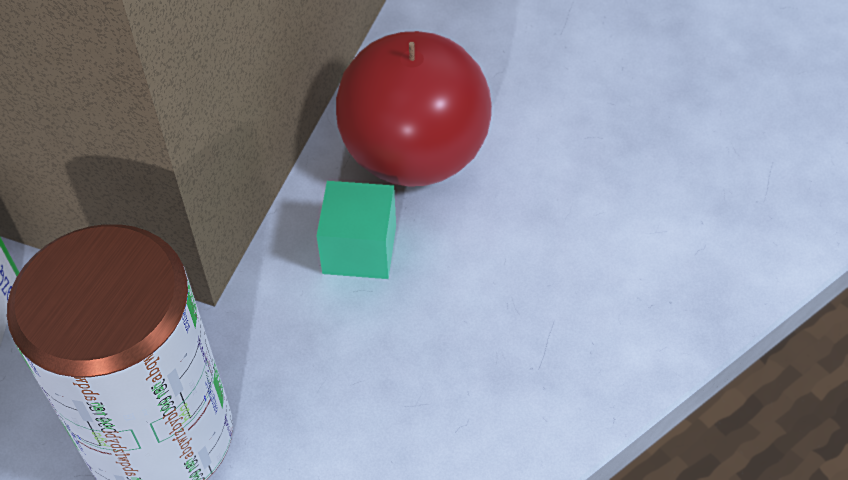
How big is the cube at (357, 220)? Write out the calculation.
Actual size ≈ 4.5 cm
Endpoints: (353, 275), (360, 183)
Size in pixels = √((360 − 353)² + (275 − 183)²) = 92 px
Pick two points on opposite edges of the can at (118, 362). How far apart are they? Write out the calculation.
Actual size ≈ 6.3 cm
Endpoints: (41, 387), (205, 334)
Size in pixels = √((205 − 41)² + (387 − 334)²) = 172 px
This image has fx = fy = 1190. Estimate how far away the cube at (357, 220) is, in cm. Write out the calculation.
Distance = focal length × actual size ÷ size in pixels = 1190 × 4.5 ÷ 92 = 58.2 cm
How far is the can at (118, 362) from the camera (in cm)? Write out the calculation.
Distance = focal length × actual size ÷ size in pixels = 1190 × 6.3 ÷ 172 = 43.6 cm
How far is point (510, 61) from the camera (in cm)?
66.2
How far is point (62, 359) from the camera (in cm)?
41.8
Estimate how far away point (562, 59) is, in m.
0.662
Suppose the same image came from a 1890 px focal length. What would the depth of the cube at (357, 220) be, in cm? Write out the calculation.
Distance = focal length × actual size ÷ size in pixels = 1890 × 4.5 ÷ 92 = 92.4 cm
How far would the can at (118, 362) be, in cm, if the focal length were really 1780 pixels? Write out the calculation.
Distance = focal length × actual size ÷ size in pixels = 1780 × 6.3 ÷ 172 = 65.2 cm
